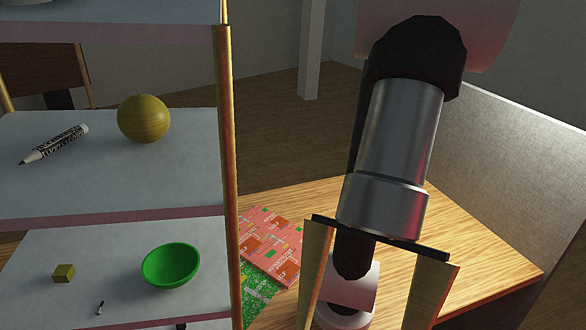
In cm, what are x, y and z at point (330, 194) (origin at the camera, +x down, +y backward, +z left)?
(8.9, -103.8, -11.3)

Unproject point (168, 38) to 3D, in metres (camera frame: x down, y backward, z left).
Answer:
(-0.101, -0.277, 0.100)

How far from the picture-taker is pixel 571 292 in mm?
1606

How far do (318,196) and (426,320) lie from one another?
803mm

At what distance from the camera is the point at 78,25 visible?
261mm

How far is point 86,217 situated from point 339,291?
42.7 centimetres

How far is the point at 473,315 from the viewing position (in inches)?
40.99

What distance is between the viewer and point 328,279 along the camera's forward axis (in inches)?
24.26

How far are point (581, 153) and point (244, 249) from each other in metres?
0.75

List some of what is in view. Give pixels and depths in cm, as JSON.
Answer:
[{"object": "marker", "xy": [55, 143], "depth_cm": 44.1}, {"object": "block", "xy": [63, 274], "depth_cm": 48.7}, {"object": "ball", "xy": [143, 118], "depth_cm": 43.6}, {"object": "bowl", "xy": [171, 265], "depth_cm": 52.4}]

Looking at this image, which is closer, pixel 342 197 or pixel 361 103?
pixel 342 197

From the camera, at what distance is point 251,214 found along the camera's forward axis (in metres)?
0.93

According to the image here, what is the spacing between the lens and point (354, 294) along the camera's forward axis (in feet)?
1.99

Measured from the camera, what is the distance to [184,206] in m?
0.37

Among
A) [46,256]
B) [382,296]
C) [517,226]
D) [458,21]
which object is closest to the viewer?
[458,21]

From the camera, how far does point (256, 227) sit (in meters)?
0.89

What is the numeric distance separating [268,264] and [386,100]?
2.006ft

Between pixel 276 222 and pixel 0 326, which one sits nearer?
pixel 0 326
